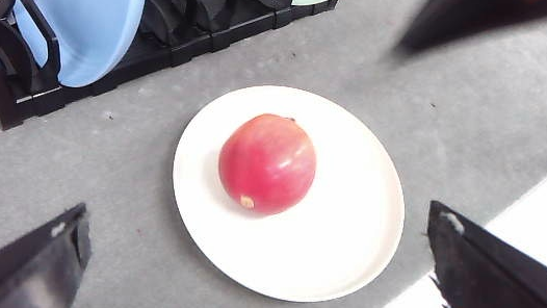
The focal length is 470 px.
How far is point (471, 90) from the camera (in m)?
0.572
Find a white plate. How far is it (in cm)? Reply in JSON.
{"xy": [314, 252], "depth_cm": 39.4}
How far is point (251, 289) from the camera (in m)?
0.368
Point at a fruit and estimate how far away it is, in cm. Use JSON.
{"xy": [268, 156], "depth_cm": 36.3}
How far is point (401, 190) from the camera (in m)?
0.460
